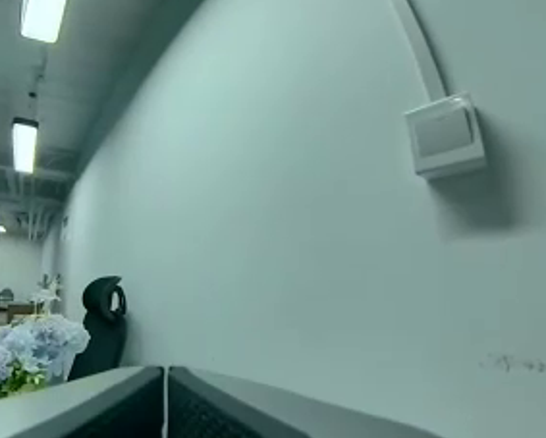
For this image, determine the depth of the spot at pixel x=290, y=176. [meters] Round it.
0.58 m
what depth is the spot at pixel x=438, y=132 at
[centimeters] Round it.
36 cm
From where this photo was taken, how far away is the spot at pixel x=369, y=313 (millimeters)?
434 mm
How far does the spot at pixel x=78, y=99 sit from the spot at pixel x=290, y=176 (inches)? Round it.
88 in
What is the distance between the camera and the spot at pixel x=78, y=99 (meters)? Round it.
1.90 m
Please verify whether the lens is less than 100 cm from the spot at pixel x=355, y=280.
yes
